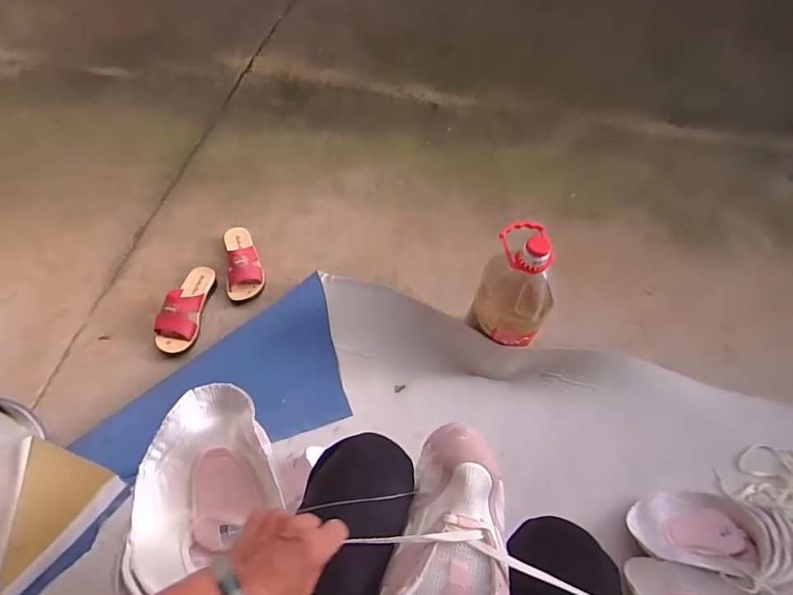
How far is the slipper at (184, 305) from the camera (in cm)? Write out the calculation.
Edges: (199, 266), (169, 355)
Actual size across the view ≈ 21.5 cm
Apparent size = √((199 − 169)² + (355 − 266)²) = 94 px
Focal length ≈ 460 px
Depth = focal length × actual size ÷ apparent size = 460 × 21.5 ÷ 94 = 105.2 cm
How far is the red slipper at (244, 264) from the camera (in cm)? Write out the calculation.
Edges: (241, 226), (245, 301)
Actual size across the view ≈ 18.6 cm
Apparent size = √((245 − 241)² + (301 − 226)²) = 75 px
Depth = focal length × actual size ÷ apparent size = 460 × 18.6 ÷ 75 = 114.1 cm
